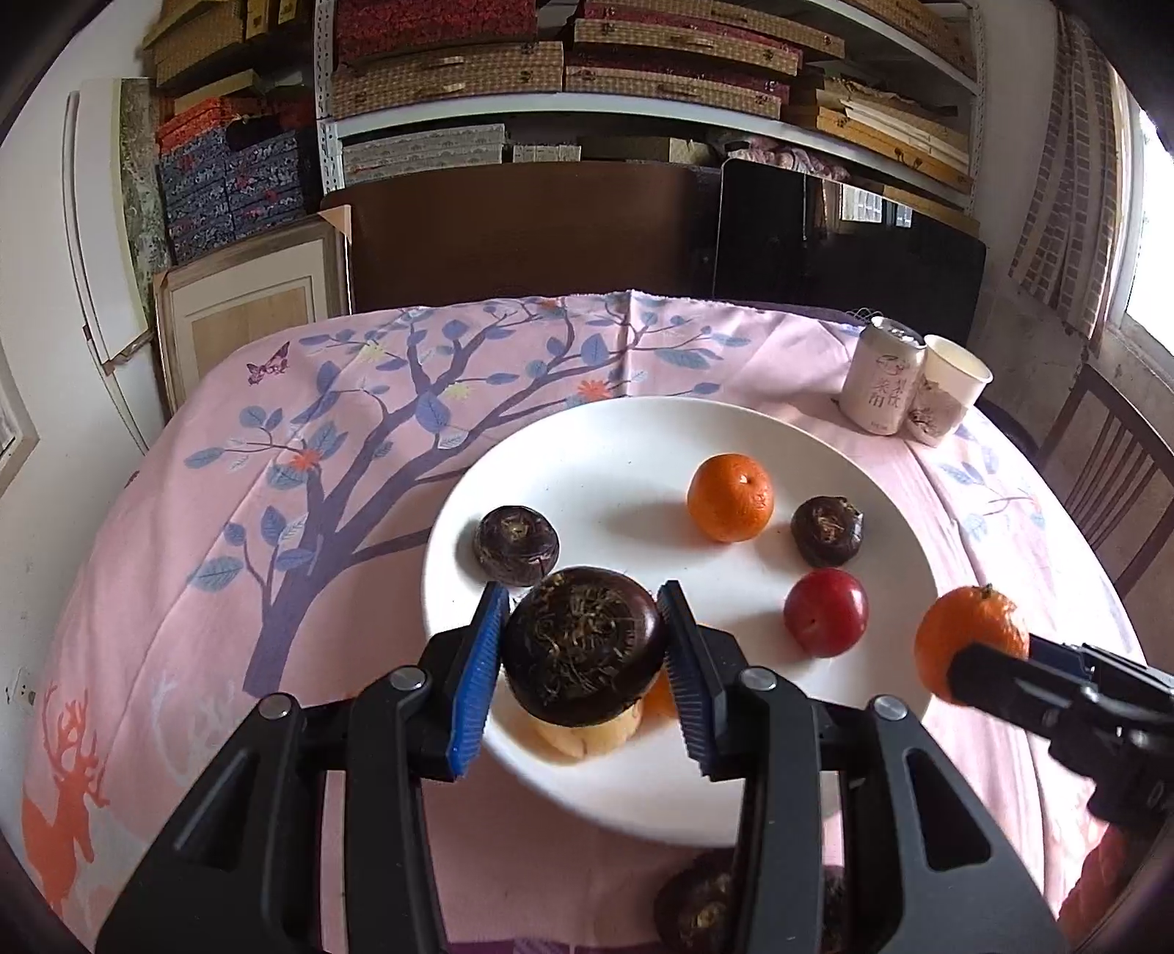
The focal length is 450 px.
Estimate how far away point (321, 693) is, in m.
0.168
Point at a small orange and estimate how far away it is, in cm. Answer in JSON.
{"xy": [731, 494], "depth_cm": 21.3}
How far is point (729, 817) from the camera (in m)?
0.116
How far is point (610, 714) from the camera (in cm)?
9.8
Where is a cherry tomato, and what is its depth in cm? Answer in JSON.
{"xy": [825, 610], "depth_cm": 16.8}
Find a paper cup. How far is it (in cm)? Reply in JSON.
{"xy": [955, 376], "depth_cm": 26.6}
